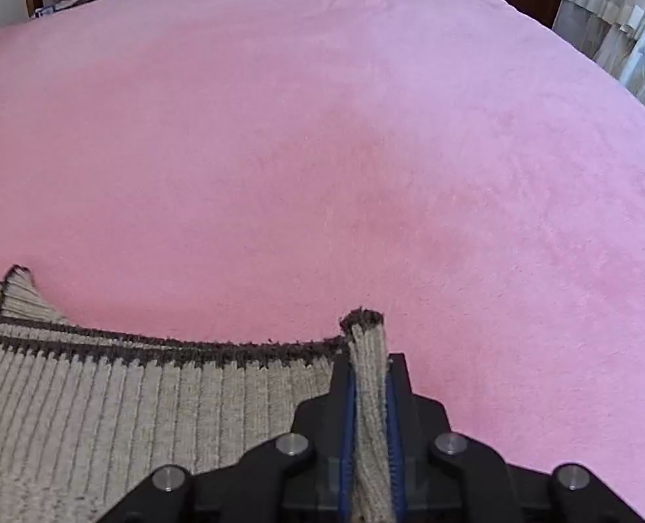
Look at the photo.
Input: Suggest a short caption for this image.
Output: Gripper pinching beige ribbed knit
Input: If you stretched a string from the surface at (96, 474) straight to the pink bed seen at (367, 150), how long would it be? Use meters. No need to be exact. Number only.
Output: 0.22
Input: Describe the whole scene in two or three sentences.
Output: A wide, soft-looking pink surface, like a blanket-covered bed, fills most of the view. At the bottom, a black gripper with blue inner pads holds a fold of beige ribbed knit fabric edged in dark brown. Small parts of the room show in the top corners, including pale, curtain-like fabric at the right.
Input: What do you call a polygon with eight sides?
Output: A polygon with eight sides is called an octagon.
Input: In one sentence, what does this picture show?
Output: A black robotic gripper is pinching the edge of a beige ribbed knit fabric with dark trim, over a broad pink surface.
